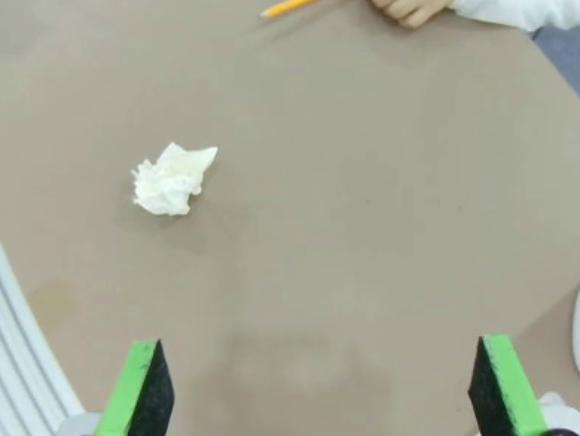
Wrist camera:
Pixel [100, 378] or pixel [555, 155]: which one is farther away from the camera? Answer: pixel [555, 155]
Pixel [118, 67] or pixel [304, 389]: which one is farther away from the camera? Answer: pixel [118, 67]
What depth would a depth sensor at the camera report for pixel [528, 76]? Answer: 53.9 cm
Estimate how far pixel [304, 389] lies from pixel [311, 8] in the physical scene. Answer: 38.5 cm
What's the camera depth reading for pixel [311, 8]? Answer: 55.0 cm
